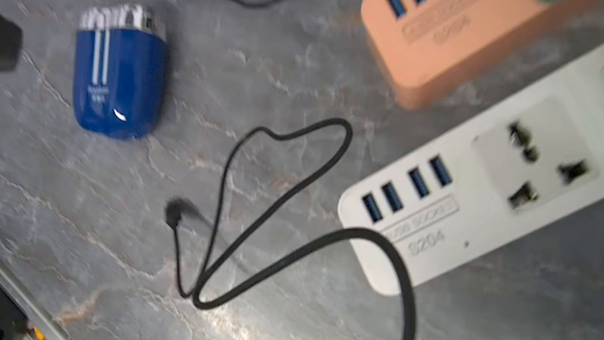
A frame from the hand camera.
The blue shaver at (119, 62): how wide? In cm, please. 5.2
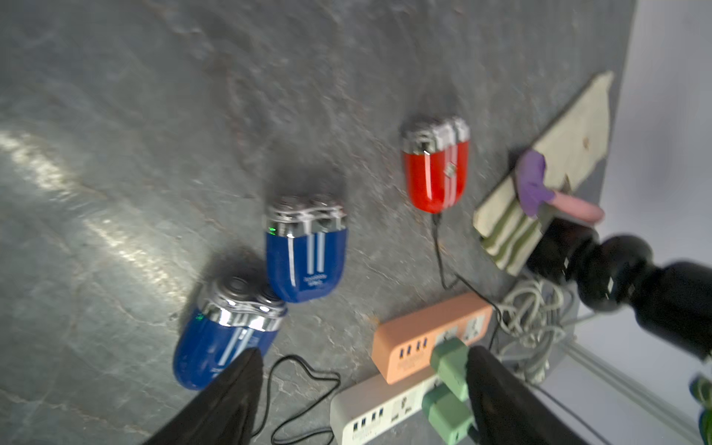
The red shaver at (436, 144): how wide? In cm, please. 5.1
